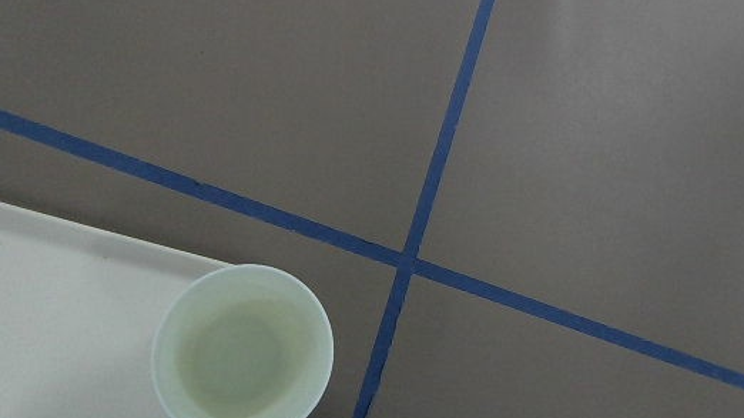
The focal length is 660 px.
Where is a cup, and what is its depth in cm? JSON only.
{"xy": [243, 348], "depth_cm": 36.1}
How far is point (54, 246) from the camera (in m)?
0.348
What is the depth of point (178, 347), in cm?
34.9
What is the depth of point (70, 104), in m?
0.377
